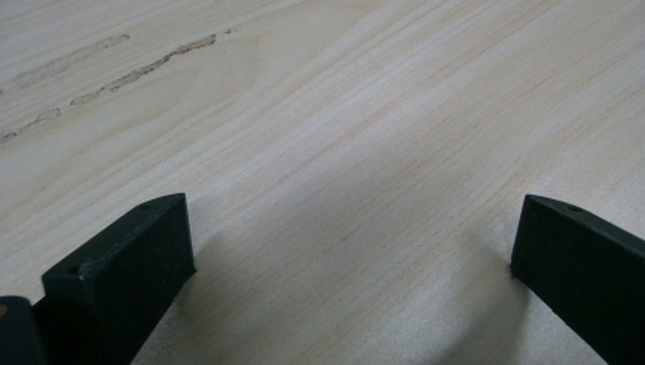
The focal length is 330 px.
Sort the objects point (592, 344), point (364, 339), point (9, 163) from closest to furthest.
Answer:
point (592, 344), point (364, 339), point (9, 163)

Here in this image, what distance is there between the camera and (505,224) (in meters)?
0.10

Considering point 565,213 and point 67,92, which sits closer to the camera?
point 565,213

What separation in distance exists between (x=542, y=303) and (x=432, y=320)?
0.03m

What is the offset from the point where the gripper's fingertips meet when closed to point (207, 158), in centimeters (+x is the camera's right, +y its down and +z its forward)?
(-4.9, -1.6, 0.0)

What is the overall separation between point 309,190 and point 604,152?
10.4 centimetres

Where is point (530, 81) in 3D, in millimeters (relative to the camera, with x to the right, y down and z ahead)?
(82, -40, 129)

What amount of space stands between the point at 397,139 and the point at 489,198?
0.118 feet

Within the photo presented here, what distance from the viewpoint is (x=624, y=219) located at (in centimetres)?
10.3

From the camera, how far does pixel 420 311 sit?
9.2 centimetres

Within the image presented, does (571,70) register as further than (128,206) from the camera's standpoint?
Yes

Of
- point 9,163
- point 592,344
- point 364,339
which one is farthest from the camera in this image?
point 9,163

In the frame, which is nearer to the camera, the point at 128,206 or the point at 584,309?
the point at 584,309

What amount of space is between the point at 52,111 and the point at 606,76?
215 millimetres

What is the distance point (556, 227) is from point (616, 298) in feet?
0.06

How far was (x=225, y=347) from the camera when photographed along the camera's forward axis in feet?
0.29

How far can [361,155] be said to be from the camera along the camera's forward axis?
11.4 cm

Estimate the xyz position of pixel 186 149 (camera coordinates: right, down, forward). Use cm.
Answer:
(-4.8, -1.2, 11.6)

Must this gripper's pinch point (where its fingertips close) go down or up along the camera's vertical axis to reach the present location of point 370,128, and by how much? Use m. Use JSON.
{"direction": "up", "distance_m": 0.027}

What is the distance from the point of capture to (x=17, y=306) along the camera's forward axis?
0.05 m

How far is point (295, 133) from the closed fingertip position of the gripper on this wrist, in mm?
32

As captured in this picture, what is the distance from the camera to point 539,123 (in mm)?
120

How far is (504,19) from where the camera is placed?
14.6 centimetres

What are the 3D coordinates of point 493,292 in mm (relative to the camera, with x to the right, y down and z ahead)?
(49, 31, 94)

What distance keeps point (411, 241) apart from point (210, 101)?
0.290 feet

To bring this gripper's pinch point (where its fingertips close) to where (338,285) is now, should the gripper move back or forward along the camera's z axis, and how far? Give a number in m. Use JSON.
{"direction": "back", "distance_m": 0.019}

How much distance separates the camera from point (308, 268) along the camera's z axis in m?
0.10
